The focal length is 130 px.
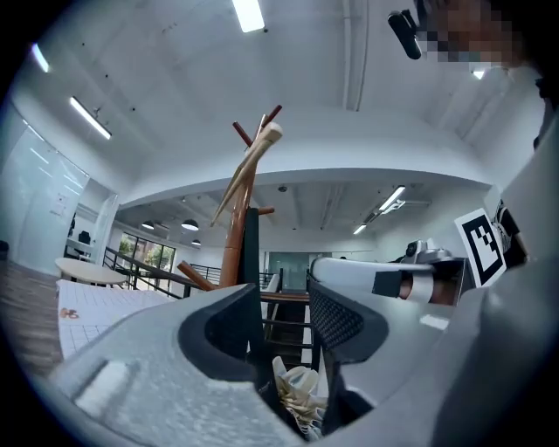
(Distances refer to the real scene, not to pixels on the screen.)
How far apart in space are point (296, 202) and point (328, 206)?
114.0cm

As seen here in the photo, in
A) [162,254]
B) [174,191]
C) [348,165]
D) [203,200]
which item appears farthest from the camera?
[162,254]

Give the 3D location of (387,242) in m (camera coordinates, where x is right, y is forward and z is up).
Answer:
(4.504, 4.652, -0.888)

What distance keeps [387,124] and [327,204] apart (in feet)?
10.16

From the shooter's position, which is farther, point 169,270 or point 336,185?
point 169,270

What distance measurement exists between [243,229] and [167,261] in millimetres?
7940

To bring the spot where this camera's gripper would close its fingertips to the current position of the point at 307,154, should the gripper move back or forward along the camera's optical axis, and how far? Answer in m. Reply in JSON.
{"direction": "forward", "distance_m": 1.252}

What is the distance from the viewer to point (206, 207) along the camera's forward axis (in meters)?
4.39

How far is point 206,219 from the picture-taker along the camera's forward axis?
5081 millimetres

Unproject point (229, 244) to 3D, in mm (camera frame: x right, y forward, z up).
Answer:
(-97, 237, -43)

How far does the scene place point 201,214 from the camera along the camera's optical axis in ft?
15.61

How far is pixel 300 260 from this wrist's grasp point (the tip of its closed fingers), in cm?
629.1

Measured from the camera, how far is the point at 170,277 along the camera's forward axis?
1.19 m

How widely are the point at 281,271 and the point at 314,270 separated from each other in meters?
6.16

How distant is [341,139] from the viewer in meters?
1.39

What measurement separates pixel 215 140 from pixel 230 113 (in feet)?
1.99

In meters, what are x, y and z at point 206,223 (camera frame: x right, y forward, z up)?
(-3.238, 5.302, -0.075)

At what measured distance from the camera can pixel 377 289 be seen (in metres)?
0.08

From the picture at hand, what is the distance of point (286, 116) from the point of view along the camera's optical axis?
68.70 inches

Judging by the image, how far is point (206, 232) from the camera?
20.090 feet

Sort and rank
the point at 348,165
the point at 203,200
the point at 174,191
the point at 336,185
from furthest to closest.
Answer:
the point at 203,200 → the point at 336,185 → the point at 174,191 → the point at 348,165

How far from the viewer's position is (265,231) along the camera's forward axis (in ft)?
20.40

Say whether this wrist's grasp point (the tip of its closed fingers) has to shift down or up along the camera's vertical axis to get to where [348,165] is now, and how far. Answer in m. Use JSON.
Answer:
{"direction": "up", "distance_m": 0.623}

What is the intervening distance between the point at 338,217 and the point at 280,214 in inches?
92.34

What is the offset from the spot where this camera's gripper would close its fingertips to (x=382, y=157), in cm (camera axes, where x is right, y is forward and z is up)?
(111.9, 105.9, 76.6)

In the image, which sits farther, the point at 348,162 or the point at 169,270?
the point at 169,270

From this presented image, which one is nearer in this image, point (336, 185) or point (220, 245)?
point (336, 185)
